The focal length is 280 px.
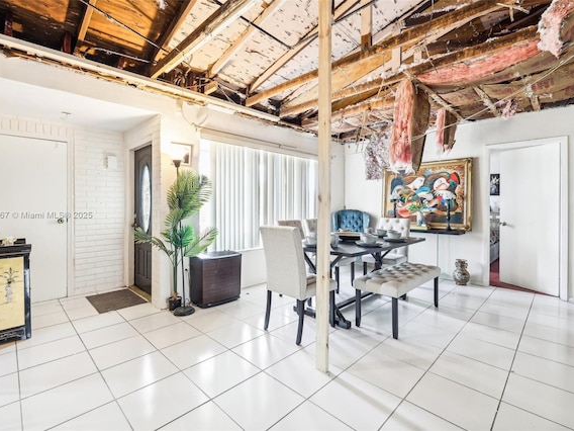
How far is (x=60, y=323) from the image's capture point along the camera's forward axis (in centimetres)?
301

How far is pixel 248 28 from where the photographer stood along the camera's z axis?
2.51 meters

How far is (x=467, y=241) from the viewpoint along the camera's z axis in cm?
458

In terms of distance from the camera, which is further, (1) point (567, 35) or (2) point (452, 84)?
(2) point (452, 84)

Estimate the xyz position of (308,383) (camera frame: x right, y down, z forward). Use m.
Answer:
(0.15, 1.19, 2.01)

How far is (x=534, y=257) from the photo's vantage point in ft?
13.6

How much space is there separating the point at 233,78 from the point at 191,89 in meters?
0.54

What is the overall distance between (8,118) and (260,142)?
307cm

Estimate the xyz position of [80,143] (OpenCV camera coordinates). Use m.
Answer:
(-2.82, -0.99, 3.86)

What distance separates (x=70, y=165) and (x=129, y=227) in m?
1.10

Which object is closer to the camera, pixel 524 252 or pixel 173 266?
pixel 173 266

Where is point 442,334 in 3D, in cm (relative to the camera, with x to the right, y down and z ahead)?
(151, 115, 277)

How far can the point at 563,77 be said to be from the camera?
274 centimetres

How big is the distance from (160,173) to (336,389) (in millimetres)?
2885

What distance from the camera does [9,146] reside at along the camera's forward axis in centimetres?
337

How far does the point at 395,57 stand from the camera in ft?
8.40

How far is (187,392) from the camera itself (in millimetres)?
1930

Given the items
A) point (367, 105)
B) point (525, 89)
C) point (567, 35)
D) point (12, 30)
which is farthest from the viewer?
point (367, 105)

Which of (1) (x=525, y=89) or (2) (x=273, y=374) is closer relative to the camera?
(2) (x=273, y=374)

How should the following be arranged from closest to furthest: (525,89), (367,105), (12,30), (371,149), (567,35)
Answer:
(567,35), (12,30), (525,89), (367,105), (371,149)

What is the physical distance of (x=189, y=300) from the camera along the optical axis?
358 centimetres

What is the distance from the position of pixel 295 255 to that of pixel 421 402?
1.37m

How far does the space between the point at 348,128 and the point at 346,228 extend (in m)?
1.95
